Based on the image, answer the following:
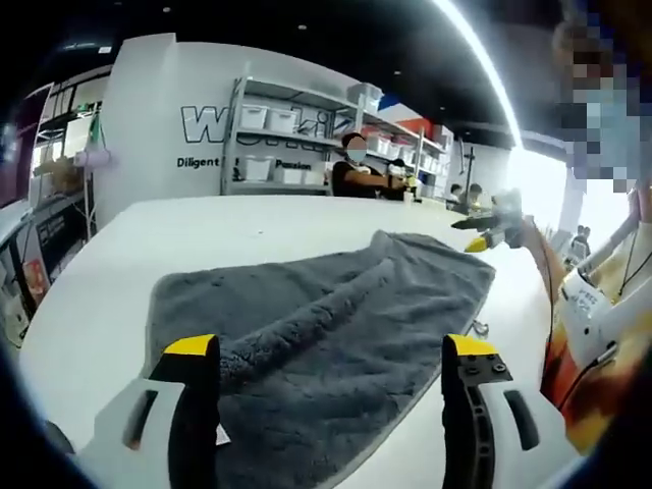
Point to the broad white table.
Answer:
(92, 306)

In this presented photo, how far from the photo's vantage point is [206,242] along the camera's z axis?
15.65 inches

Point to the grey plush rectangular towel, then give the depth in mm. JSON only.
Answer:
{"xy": [336, 336], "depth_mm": 209}

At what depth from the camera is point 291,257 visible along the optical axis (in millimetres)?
395

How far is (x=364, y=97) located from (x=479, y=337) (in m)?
2.929

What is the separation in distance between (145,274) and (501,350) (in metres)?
0.527

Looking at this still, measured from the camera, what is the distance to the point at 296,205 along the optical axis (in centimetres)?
89.7

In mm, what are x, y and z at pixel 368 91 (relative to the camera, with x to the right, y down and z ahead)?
(523, -2094, 2384)

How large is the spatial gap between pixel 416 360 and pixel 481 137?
6.388m

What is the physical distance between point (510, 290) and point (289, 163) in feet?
9.504

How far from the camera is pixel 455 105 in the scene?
310.3cm

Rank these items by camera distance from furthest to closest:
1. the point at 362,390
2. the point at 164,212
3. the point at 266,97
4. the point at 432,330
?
the point at 266,97, the point at 164,212, the point at 432,330, the point at 362,390

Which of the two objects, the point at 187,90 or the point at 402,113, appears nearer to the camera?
the point at 187,90

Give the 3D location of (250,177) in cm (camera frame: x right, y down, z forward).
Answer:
(-86.3, -71.9, 214.7)

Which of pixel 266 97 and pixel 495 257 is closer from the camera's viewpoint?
pixel 495 257

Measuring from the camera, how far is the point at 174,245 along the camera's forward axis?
36.3 cm

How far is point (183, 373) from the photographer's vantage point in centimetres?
6.6

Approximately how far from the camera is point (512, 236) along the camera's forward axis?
348mm

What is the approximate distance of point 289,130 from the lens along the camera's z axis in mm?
2032
